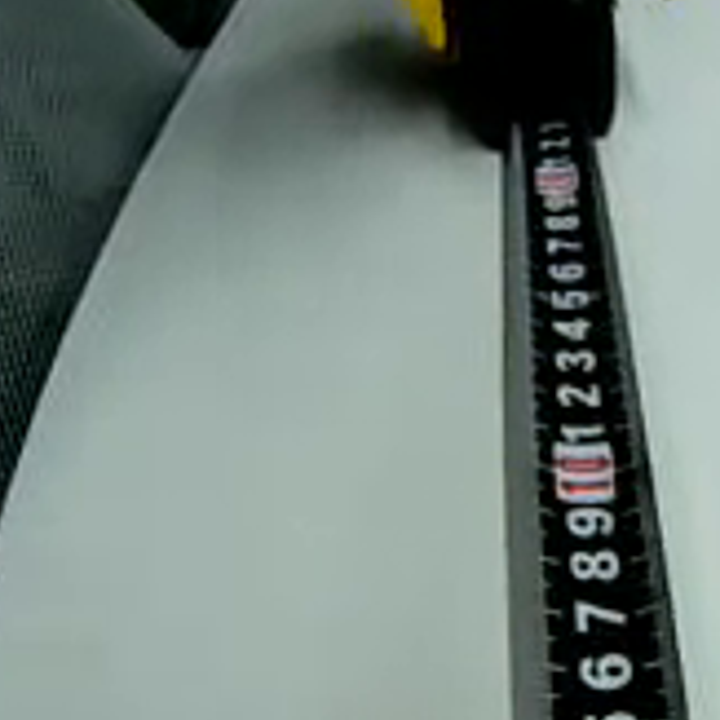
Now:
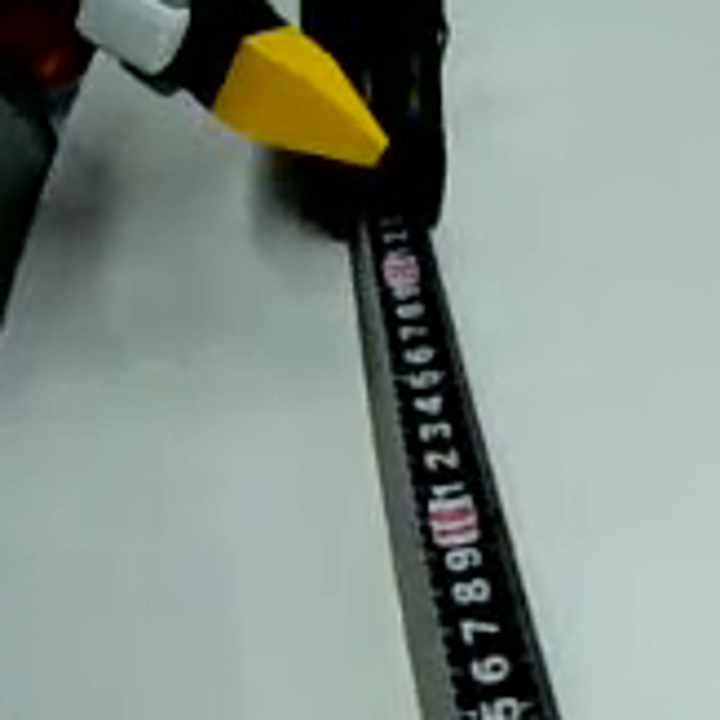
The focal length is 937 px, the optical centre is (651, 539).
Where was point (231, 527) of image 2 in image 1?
[323, 464]
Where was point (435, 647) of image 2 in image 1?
[537, 631]
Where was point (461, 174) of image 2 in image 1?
[643, 87]
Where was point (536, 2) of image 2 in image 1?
out of view
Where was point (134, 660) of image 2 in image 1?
[186, 612]
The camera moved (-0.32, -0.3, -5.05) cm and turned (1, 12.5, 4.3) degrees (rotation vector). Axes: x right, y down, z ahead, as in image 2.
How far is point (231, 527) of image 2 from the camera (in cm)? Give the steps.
Same point in image 1: (323, 464)
Lens distortion: too large to triangulate
Estimated depth ≈ 21.9 cm
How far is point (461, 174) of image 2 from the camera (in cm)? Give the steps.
Same point in image 1: (643, 87)
Lens distortion: too large to triangulate
Estimated depth ≈ 31.3 cm
